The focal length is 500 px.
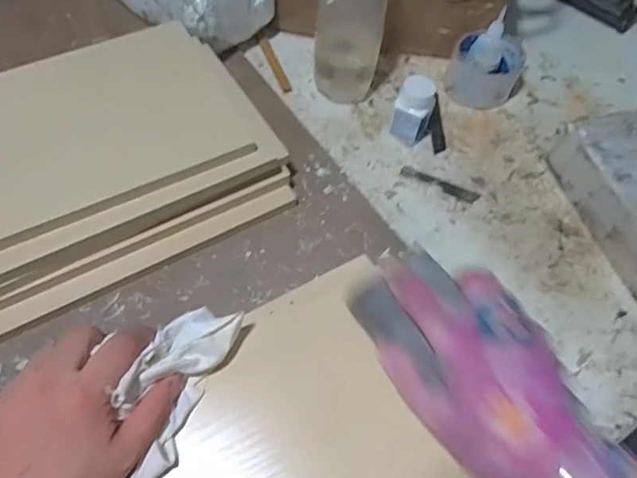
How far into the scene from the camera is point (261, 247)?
1.654ft

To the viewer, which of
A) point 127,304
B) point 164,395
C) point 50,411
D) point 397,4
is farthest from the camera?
point 397,4

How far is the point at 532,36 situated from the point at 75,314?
69.5 centimetres

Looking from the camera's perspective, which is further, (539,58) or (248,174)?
(539,58)

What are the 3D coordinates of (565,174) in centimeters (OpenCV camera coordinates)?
(27.3, -7.2, 56.4)

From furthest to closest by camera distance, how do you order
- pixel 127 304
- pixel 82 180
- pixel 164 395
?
pixel 82 180
pixel 127 304
pixel 164 395

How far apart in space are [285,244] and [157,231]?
125mm

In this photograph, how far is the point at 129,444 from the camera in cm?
28.1

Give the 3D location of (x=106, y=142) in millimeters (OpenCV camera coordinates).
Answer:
(-226, -103, 528)

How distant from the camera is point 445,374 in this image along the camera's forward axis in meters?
0.297

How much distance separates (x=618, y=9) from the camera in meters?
0.725

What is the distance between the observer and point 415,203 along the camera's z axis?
0.560 m

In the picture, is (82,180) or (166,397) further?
(82,180)

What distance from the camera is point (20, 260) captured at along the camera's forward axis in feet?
1.393

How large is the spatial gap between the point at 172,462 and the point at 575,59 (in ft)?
2.312

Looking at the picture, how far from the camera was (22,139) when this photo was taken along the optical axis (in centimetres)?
52.6

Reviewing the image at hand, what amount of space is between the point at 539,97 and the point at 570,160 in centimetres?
14.2

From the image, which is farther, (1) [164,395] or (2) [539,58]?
(2) [539,58]

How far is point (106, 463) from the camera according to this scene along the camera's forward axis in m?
0.268

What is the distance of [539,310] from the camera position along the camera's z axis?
1.640ft

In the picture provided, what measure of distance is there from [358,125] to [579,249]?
0.284m

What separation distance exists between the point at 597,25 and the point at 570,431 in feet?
2.228

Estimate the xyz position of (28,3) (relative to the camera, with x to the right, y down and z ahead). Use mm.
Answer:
(-392, -318, 669)
